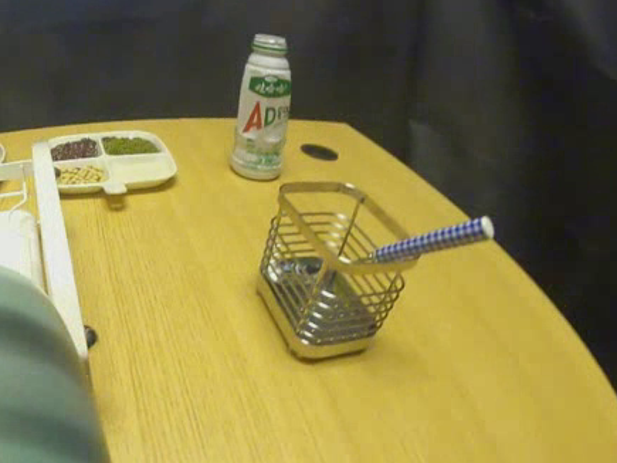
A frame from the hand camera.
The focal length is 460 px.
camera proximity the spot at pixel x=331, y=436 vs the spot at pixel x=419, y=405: The spot at pixel x=331, y=436
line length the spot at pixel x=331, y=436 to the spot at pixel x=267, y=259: 15.5 cm
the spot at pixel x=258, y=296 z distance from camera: 35.6 cm
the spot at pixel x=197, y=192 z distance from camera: 49.5 cm
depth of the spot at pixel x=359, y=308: 31.2 cm
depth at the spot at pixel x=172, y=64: 78.0 cm
